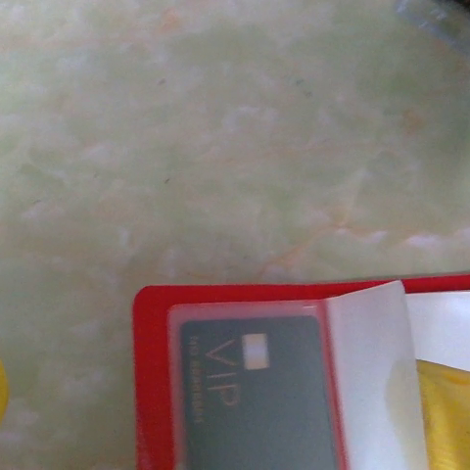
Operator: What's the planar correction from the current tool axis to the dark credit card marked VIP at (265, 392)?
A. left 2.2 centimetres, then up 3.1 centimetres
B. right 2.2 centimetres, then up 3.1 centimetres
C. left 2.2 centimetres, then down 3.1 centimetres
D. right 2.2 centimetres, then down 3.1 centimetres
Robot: D
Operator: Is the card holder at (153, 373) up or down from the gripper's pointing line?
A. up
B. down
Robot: B
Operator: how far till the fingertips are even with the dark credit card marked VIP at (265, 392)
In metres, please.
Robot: 0.014 metres
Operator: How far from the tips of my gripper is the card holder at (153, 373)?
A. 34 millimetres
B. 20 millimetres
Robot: A
